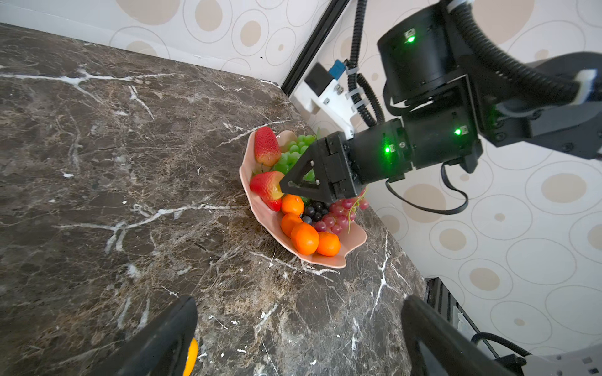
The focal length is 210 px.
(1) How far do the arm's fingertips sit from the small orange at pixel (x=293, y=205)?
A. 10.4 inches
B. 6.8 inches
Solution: A.
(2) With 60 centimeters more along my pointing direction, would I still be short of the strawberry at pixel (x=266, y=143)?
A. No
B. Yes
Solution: A.
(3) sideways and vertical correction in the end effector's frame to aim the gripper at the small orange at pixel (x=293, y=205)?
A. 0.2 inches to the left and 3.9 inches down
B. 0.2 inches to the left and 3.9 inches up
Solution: A.
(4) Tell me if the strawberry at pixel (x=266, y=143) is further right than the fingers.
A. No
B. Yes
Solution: A.
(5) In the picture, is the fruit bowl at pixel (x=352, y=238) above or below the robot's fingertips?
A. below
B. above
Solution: B.
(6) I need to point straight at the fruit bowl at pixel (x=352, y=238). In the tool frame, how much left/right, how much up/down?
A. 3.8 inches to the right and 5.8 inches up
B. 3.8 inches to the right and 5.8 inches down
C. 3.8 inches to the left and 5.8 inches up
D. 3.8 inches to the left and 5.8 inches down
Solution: B.
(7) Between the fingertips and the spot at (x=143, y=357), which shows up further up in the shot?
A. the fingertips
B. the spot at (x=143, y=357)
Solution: A.
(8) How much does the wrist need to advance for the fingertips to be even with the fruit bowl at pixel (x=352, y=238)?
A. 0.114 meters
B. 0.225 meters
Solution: B.
